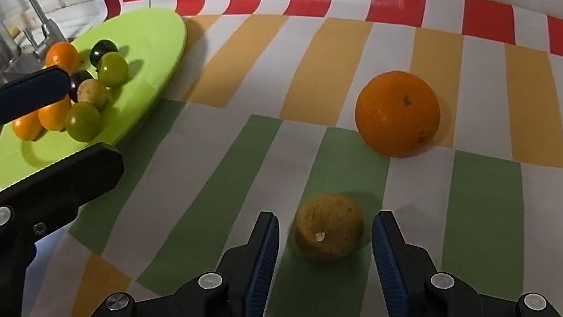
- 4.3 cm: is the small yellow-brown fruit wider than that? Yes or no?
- No
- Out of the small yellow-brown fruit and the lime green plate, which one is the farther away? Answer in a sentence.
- Checking the small yellow-brown fruit against the lime green plate, the farther from the camera turns out to be the lime green plate.
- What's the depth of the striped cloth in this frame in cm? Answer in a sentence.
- The range from the camera to the striped cloth is 13.3 cm.
